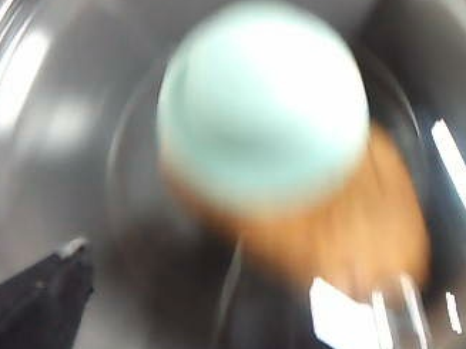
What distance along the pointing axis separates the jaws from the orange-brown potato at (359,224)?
Roughly 48 mm.

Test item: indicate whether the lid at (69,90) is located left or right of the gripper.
Left.

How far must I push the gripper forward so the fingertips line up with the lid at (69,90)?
Roughly 77 mm.

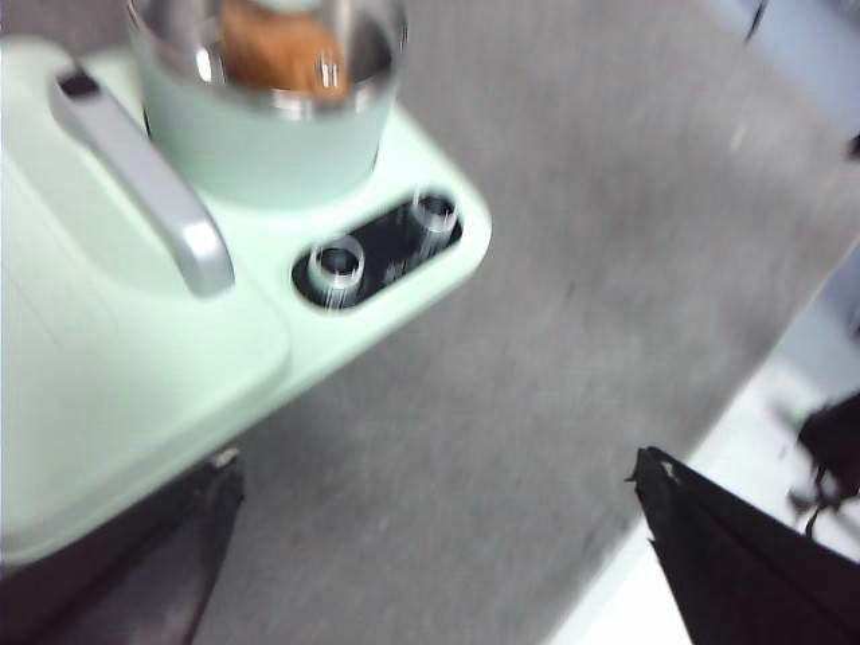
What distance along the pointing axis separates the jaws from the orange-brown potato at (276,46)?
Roughly 275 mm.

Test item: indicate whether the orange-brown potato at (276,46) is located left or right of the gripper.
Left.

